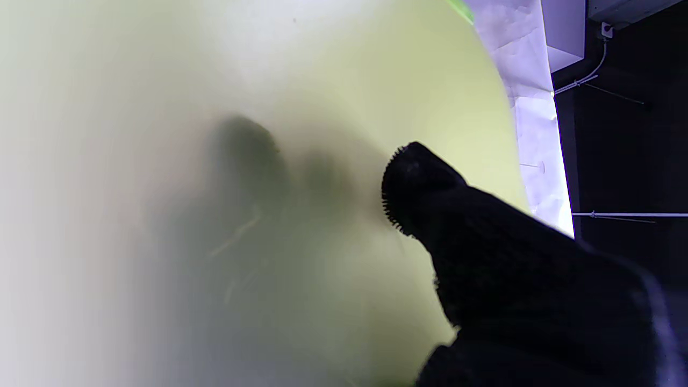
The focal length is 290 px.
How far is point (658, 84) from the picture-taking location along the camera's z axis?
2330mm

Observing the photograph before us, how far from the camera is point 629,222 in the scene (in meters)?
2.115

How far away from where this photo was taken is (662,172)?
223.6cm

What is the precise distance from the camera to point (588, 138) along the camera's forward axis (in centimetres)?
226.3

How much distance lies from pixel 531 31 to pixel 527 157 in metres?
0.432

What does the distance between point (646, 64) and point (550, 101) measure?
231.2 centimetres

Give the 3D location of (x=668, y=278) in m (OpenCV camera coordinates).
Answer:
(2.317, 0.568, 1.997)

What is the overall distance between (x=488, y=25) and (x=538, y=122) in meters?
0.332

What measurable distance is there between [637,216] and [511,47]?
2.119m

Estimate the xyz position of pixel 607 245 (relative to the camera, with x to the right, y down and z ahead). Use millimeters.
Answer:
(1963, 353, 2100)

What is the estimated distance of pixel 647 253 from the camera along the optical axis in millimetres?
2057

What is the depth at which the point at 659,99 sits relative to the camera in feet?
7.621

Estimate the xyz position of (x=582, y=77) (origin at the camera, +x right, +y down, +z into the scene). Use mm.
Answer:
(1852, -899, 2181)

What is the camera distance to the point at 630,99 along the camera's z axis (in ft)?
7.870

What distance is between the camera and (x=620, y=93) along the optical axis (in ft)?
7.695

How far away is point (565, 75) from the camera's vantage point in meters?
2.140

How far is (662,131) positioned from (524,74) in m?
2.495
